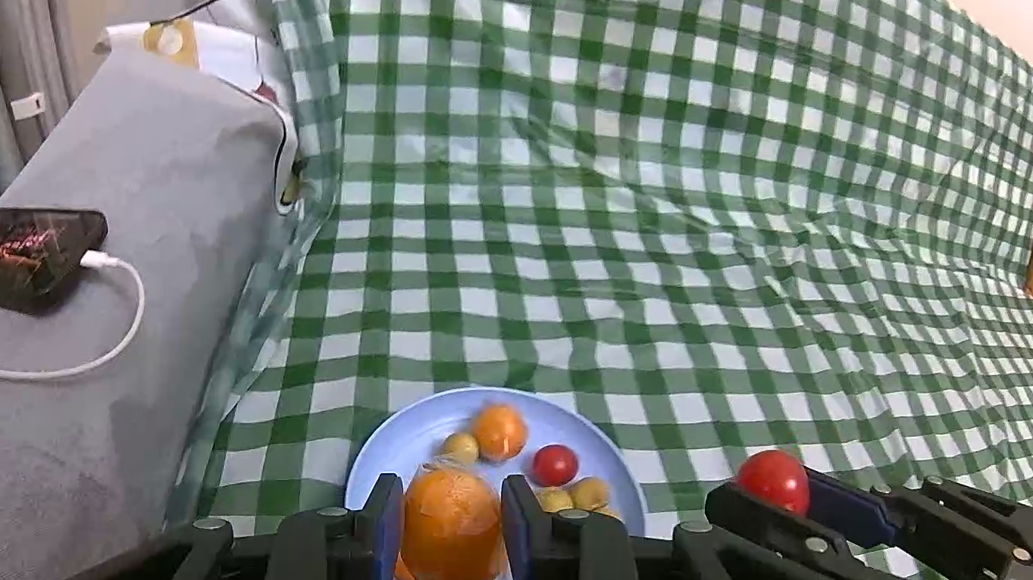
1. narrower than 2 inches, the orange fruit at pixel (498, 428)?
yes
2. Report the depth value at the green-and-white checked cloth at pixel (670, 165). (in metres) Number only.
0.646
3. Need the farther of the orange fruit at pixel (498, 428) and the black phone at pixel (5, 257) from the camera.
orange fruit
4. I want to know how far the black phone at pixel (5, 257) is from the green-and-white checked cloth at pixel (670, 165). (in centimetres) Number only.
68.6
